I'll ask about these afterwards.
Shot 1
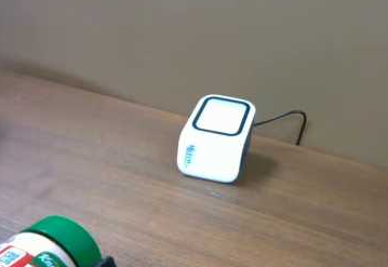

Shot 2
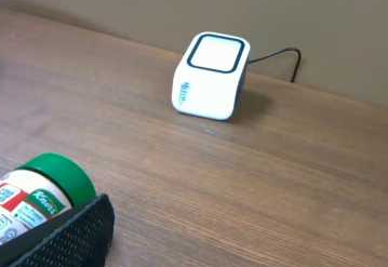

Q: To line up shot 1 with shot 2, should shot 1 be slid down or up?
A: up
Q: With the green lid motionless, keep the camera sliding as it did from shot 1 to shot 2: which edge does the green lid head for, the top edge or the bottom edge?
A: the top edge
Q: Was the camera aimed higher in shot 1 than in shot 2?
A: yes
